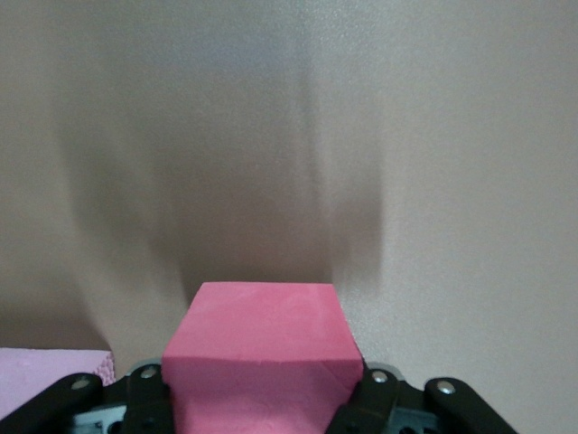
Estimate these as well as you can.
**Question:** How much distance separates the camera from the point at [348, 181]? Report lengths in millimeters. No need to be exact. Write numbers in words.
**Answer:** one hundred sixty-two millimetres

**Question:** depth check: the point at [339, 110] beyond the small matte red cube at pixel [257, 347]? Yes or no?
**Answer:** yes

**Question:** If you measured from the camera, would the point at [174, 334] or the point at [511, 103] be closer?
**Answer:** the point at [174, 334]

